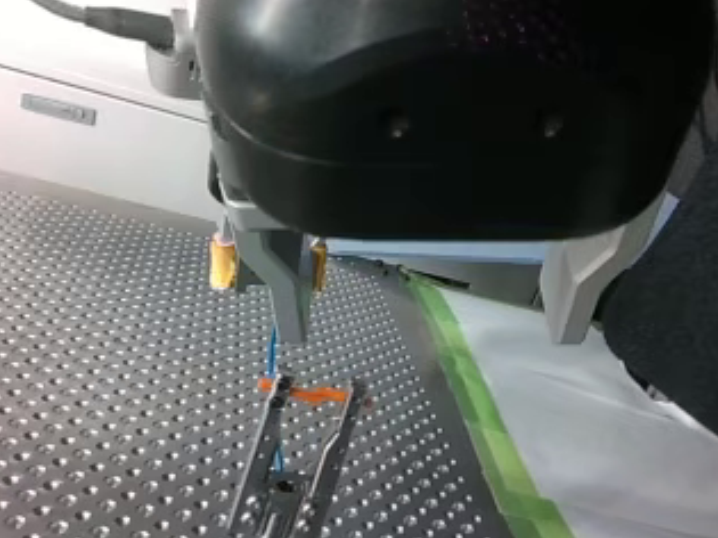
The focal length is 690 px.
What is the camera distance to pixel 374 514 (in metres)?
0.432

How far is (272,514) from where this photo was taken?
0.770 feet

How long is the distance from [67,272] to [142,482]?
0.919 feet

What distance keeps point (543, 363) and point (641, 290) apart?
0.221 meters

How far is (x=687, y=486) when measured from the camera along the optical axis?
0.608 meters

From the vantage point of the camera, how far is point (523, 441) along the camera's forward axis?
0.577 meters

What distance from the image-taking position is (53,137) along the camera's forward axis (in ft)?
3.962

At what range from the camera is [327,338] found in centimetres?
64.4

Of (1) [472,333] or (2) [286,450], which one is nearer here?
(2) [286,450]

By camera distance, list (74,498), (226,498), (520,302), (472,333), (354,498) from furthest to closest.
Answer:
(520,302) → (472,333) → (354,498) → (226,498) → (74,498)

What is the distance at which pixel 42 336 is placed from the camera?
0.506 meters

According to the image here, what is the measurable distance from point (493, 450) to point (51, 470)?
1.050ft

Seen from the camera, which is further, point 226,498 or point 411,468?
point 411,468

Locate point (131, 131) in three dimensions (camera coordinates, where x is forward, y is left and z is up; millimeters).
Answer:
(1233, 397, 240)

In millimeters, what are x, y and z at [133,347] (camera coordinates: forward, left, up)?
(530, 171, -60)

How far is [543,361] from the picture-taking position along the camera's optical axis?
777 mm

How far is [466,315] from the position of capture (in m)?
0.821

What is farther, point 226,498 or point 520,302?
point 520,302

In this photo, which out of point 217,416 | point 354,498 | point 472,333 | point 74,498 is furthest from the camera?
point 472,333

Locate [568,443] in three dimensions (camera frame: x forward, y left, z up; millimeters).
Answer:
(607, -186, -155)

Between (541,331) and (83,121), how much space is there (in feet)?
2.784

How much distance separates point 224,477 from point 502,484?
206mm

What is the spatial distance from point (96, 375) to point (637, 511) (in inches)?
16.36
